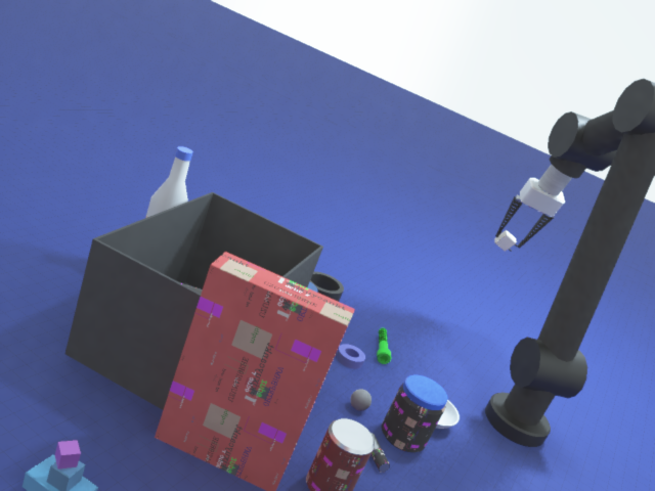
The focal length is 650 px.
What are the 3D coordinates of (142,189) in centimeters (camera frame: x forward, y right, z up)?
(178.3, -50.6, 15.3)

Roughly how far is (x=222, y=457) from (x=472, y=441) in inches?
21.16

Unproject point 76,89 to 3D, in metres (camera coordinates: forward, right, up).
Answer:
(2.372, -0.915, 0.568)

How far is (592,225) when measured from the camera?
4.082 feet

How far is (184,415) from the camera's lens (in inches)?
37.61

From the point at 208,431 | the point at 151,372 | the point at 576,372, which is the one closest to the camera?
the point at 208,431

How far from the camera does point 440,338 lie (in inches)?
63.80

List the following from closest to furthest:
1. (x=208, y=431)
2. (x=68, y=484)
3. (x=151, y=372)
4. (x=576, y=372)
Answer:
(x=68, y=484)
(x=208, y=431)
(x=151, y=372)
(x=576, y=372)

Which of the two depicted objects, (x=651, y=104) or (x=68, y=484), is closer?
(x=68, y=484)

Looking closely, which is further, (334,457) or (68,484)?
(334,457)

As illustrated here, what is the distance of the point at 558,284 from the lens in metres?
2.333

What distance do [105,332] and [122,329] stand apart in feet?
0.109

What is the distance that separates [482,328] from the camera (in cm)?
176.0

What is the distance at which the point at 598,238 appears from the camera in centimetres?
123.1

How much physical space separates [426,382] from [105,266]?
590mm

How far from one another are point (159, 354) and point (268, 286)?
0.853 ft

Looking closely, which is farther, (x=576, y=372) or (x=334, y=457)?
(x=576, y=372)

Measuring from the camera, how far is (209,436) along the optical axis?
3.140 ft

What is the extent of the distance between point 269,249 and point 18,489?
2.128ft

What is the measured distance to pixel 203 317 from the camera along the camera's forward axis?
2.938ft

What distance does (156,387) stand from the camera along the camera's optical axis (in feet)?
3.387

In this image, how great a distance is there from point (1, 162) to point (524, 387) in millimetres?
1343

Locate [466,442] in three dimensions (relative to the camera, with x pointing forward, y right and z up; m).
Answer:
(1.259, 0.268, -0.381)
